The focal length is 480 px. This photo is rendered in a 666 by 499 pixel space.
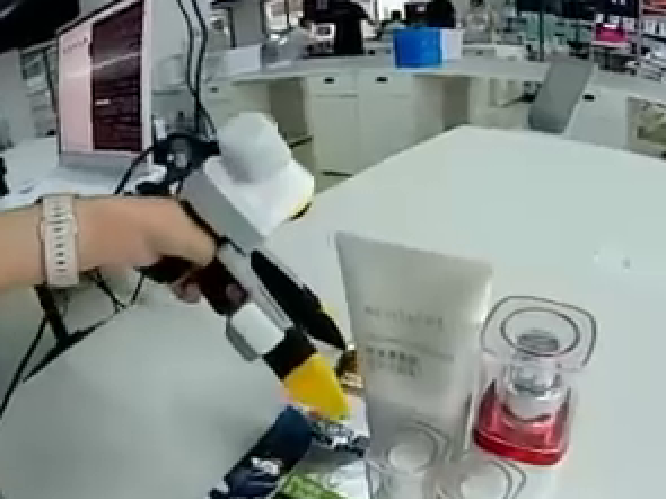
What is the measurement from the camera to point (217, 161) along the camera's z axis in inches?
11.36

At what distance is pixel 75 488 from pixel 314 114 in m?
3.040

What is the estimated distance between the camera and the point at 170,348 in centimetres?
44.4

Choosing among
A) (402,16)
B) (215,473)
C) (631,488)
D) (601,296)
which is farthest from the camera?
(402,16)

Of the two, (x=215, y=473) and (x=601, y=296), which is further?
(x=601, y=296)

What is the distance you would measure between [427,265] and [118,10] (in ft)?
1.862

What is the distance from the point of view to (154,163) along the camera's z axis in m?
0.546

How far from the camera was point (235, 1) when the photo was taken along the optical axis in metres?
5.363

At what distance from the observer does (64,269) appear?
0.261m

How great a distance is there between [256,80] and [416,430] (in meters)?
3.403

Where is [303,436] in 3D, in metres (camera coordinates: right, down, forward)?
(-0.022, 0.131, 0.318)

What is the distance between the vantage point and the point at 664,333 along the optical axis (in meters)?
0.359

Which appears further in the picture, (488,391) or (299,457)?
(299,457)

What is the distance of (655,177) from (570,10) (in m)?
4.624

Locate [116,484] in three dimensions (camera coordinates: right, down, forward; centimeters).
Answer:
(-16.7, 16.5, 29.6)

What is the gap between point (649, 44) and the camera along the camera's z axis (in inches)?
161.60

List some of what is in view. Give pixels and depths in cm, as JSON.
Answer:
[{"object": "white tube", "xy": [414, 362], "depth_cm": 16.9}, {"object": "red-capped bottle", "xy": [529, 382], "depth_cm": 14.6}]

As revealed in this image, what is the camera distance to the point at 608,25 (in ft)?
12.123
